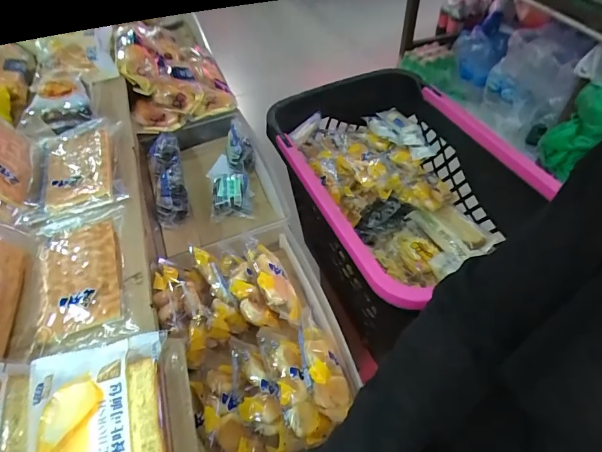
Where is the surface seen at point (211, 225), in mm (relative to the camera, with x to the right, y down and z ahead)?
(-156, -2, 683)

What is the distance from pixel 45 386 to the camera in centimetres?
30.2

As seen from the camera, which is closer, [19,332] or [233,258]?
[19,332]

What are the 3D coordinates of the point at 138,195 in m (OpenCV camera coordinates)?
(-0.206, -0.038, 0.499)

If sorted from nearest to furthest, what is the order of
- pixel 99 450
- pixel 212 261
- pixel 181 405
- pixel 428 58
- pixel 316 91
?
pixel 99 450, pixel 181 405, pixel 212 261, pixel 316 91, pixel 428 58

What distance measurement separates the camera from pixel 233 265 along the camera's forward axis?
0.508 m

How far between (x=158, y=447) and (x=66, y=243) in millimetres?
245

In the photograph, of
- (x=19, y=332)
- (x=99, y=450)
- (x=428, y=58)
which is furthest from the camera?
(x=428, y=58)

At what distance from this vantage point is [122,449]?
27.5 centimetres

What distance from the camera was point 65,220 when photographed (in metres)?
0.434

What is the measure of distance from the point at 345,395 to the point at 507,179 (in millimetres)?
598

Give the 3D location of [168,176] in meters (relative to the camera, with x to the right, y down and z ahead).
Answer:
(-0.230, -0.086, 0.682)

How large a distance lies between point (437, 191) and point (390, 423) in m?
0.628

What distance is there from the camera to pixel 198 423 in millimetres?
414

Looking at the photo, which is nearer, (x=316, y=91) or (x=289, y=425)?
(x=289, y=425)

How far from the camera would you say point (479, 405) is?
1.045 feet

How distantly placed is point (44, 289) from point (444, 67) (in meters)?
2.032

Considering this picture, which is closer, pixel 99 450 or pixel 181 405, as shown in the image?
pixel 99 450

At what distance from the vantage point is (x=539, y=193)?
2.504ft

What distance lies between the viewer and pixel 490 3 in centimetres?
183.3

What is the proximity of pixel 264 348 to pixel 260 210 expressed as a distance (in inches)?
11.88

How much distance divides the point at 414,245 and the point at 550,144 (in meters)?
0.919

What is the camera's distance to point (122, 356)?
32.0cm
